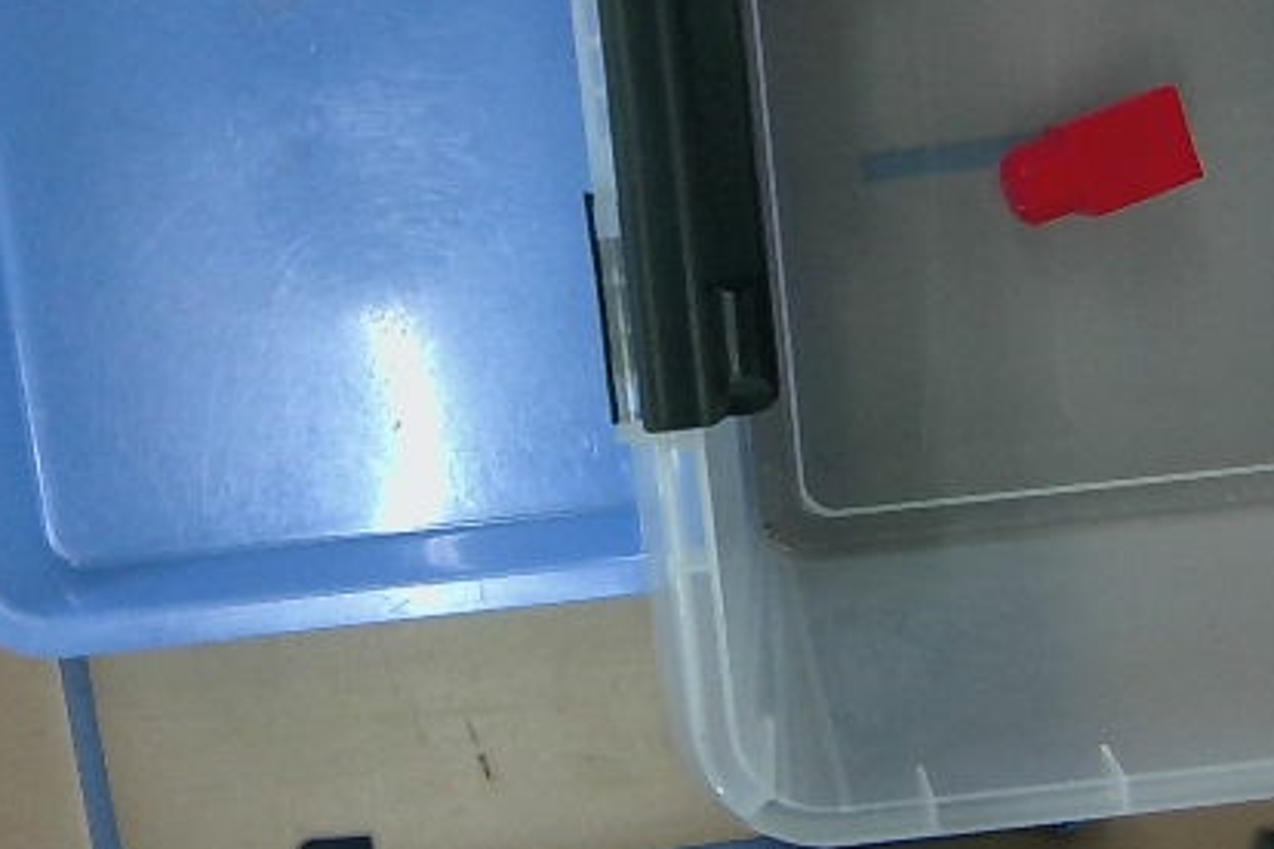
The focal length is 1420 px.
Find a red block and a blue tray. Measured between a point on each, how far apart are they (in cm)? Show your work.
Red block: pixel (1106, 158), depth ≈ 44.7 cm
Blue tray: pixel (244, 146), depth ≈ 47.8 cm
Gap in the image plane ≈ 28.1 cm
Depth gap = 47.8 - 44.7 = 3.1 cm
Straight-line distance = √(gap in the image plane² + depth gap²) = √(28.1² + 3.1²) = 28.3 cm
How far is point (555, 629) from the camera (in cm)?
50.0
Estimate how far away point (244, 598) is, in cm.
47.3
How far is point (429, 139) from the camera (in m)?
0.479
